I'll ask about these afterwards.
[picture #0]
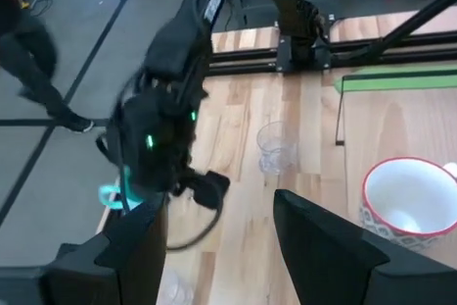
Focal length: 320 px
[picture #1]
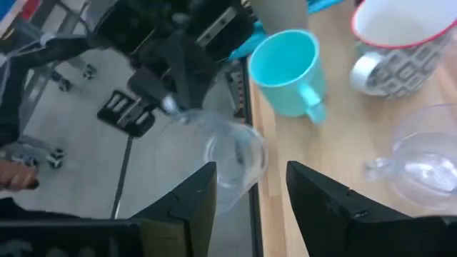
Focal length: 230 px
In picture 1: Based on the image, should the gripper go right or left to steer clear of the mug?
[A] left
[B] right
A
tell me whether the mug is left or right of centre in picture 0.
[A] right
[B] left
A
